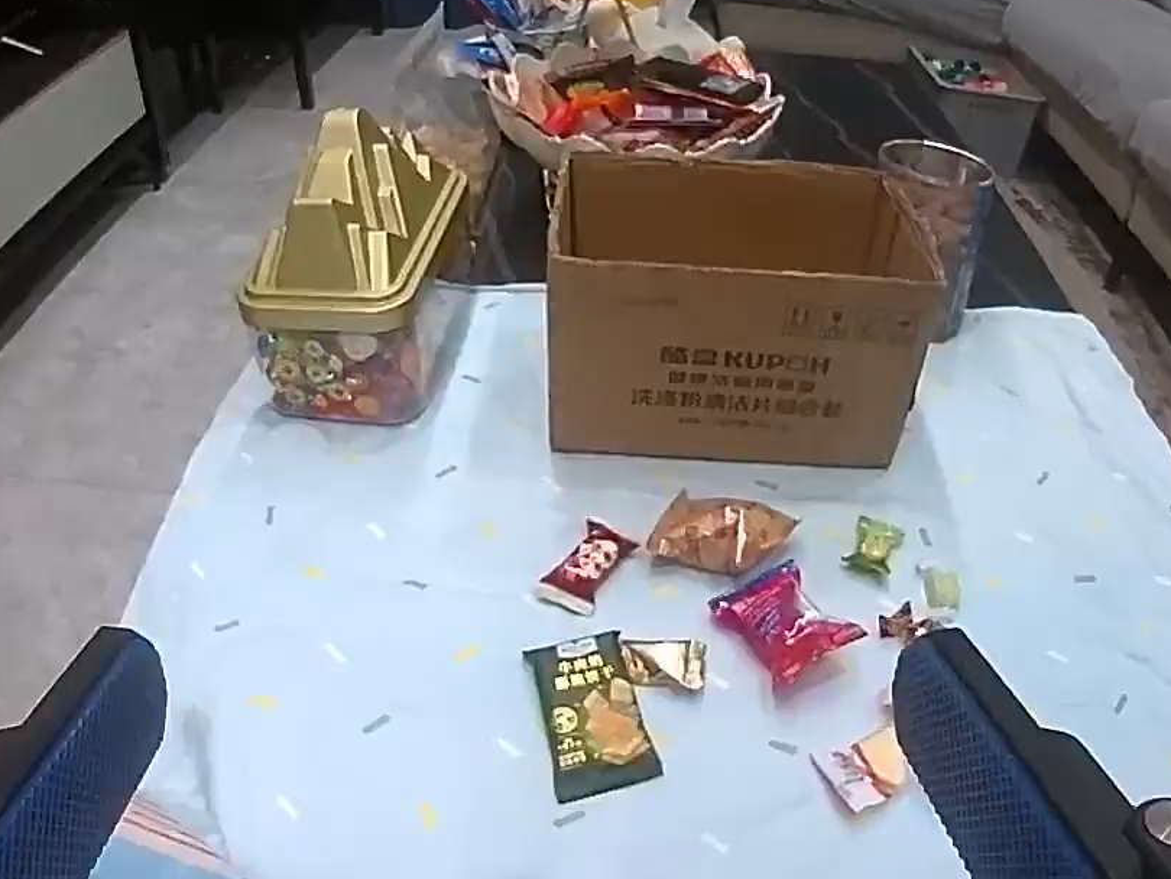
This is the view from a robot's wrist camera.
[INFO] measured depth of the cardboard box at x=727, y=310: 49.5cm.
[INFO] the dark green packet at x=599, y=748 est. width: 4.7cm.
